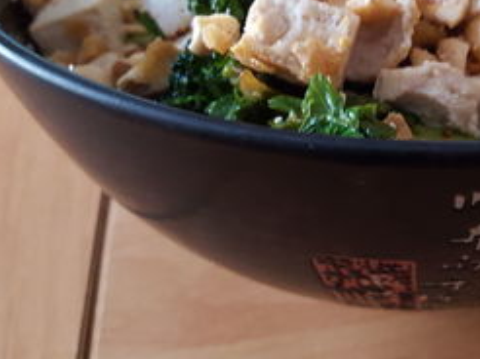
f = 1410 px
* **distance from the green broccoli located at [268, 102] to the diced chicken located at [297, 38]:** 1.2cm.
